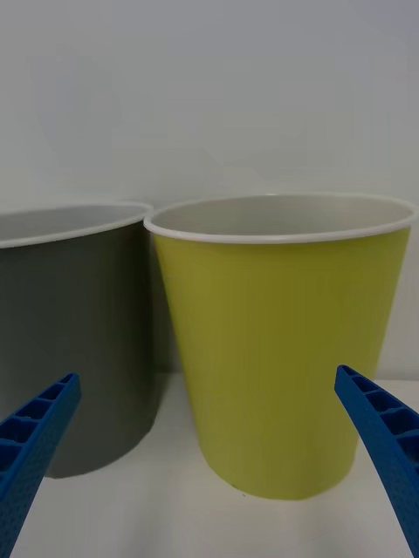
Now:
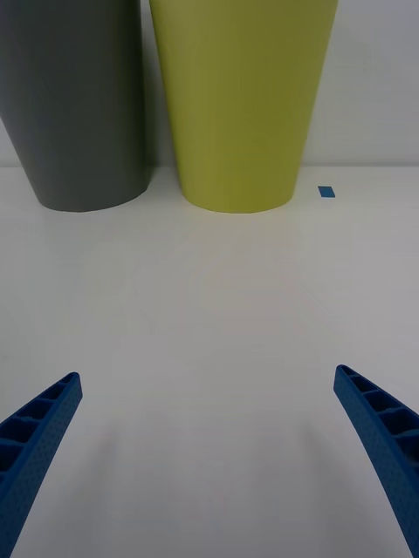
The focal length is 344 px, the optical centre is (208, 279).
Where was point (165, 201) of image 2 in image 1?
[173, 456]
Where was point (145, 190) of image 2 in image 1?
[151, 427]
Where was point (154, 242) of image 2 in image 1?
out of view
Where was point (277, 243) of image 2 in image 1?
out of view
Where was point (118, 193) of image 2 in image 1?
[110, 448]
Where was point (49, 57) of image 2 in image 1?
[15, 323]
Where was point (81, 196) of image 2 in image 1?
[58, 458]
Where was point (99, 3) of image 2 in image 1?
[86, 259]
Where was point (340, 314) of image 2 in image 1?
out of view
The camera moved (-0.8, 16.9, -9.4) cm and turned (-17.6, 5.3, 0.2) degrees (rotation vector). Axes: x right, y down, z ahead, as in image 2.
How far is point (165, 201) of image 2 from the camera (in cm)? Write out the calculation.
In image 1: (173, 456)
Lens distortion: small
Corrected for the turn = (173, 456) rotated by (17.6, -5.3, -0.2) degrees = (146, 339)
Parallax in y = 339 − 201 = 138 px
Pixels from centre = 339 − 279 = 60 px
Depth = (focal length × move down − pixels from centre × move ahead) ÷ parallax = (344 × 16.9 − 60 × (-9.4)) ÷ 138 = (5813.6 − (-564)) ÷ 138 = 6377.6 ÷ 138 = 46.2 cm
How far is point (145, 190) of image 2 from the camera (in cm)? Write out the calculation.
In image 1: (151, 427)
Lens distortion: small
Corrected for the turn = (151, 427) rotated by (17.6, -5.3, -0.2) degrees = (124, 315)
Parallax in y = 315 − 190 = 125 px
Pixels from centre = 315 − 279 = 36 px
Depth = (focal length × move down − pixels from centre × move ahead) ÷ parallax = (344 × 16.9 − 36 × (-9.4)) ÷ 125 = (5813.6 − (-338.4)) ÷ 125 = 6152 ÷ 125 = 49.2 cm
